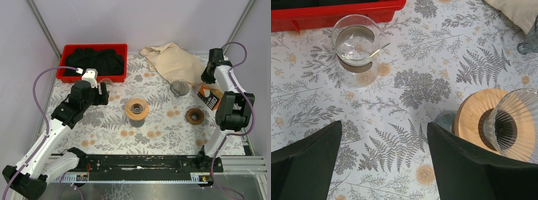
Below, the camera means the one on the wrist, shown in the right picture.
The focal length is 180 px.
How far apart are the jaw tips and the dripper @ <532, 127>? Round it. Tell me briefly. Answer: Looks like 24 cm.
